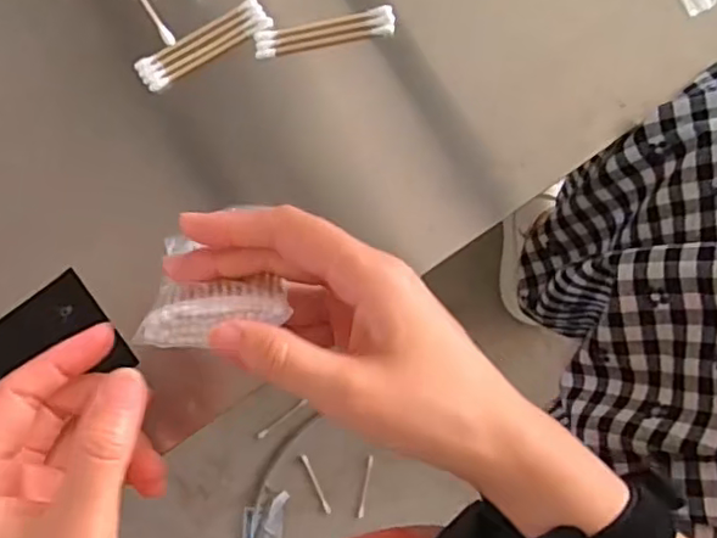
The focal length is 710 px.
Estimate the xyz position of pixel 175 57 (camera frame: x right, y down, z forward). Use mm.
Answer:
(-94, -108, 363)

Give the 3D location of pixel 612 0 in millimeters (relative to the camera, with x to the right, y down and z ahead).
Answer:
(129, -136, 369)

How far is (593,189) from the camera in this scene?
0.39 metres

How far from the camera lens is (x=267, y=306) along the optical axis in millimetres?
274

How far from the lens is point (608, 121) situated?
1.208ft

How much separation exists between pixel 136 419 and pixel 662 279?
9.28 inches

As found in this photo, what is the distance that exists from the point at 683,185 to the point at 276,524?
25.93 inches

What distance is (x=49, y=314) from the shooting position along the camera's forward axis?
359 mm

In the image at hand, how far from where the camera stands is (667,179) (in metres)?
0.35

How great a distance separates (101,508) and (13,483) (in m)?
0.04

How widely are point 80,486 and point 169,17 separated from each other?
250mm

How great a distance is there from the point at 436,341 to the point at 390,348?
0.02 metres

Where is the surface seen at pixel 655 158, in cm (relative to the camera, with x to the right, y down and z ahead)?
(14.5, -5.4, 35.3)

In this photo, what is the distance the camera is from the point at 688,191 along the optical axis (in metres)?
0.34

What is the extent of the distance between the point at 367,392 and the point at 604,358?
164 mm

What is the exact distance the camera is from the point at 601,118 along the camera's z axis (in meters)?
0.37

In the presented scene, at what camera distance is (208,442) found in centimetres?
83.1

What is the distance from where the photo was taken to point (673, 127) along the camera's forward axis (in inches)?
13.46
